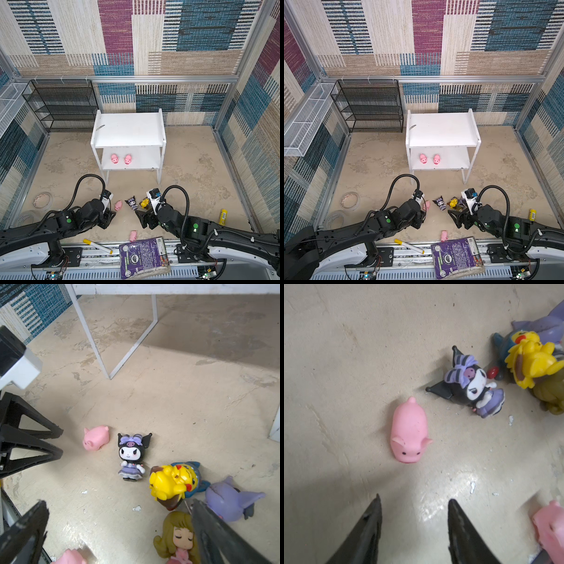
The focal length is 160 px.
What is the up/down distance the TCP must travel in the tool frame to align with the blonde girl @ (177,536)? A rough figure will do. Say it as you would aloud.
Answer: Seventy-four millimetres down
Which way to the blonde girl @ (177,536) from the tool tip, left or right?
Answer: Right
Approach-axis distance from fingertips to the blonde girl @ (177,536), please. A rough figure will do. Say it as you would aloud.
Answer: Twenty-seven millimetres
